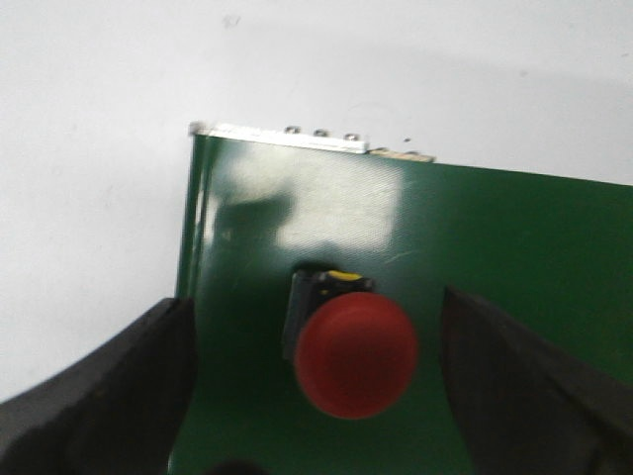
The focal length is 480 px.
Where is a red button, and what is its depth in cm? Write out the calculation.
Pixel: (357, 348)
Endpoints: (341, 416), (372, 293)
Apparent size = √((372 − 341)² + (416 − 293)²) = 127 px
True size ≈ 4.1 cm
Distance = focal length × true size / apparent size = 480 × 4.1 / 127 = 15.5 cm
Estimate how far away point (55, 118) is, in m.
0.271
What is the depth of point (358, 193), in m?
0.219
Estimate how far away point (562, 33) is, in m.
0.301
